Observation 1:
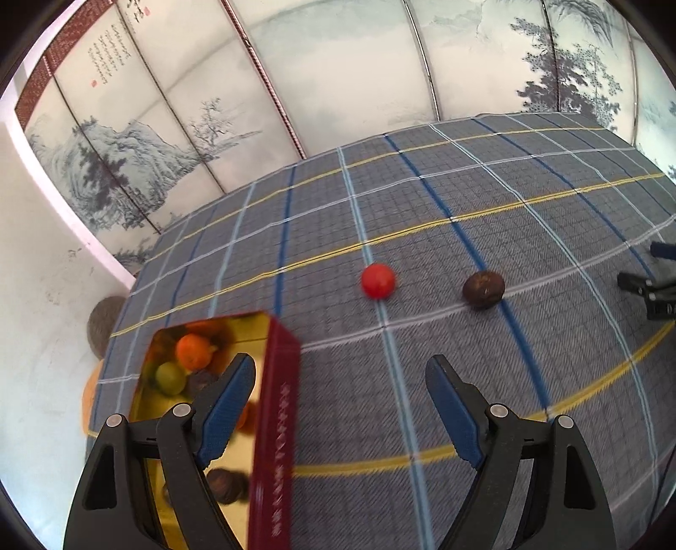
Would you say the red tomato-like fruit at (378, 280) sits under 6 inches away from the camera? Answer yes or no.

no

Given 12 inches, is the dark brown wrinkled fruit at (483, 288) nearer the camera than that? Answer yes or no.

yes

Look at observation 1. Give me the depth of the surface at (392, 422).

6 inches

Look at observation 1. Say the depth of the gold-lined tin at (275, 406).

6 inches

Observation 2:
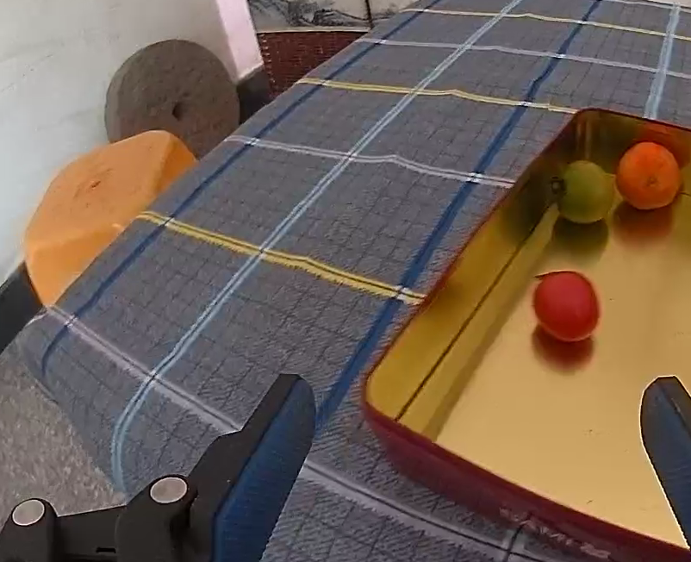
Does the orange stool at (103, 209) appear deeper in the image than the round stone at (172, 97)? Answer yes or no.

no

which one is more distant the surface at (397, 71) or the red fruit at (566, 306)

the surface at (397, 71)

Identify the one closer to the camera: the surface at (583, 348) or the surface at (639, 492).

the surface at (639, 492)

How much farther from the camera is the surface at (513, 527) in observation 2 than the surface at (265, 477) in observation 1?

2 inches

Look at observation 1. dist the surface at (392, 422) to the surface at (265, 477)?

4 inches

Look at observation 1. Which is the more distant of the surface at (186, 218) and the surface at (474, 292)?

the surface at (186, 218)

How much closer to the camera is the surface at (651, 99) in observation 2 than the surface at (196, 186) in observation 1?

26 inches

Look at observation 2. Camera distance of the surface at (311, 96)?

19 inches

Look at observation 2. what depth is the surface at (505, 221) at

10 inches

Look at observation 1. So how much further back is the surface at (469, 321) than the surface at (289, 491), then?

2 inches

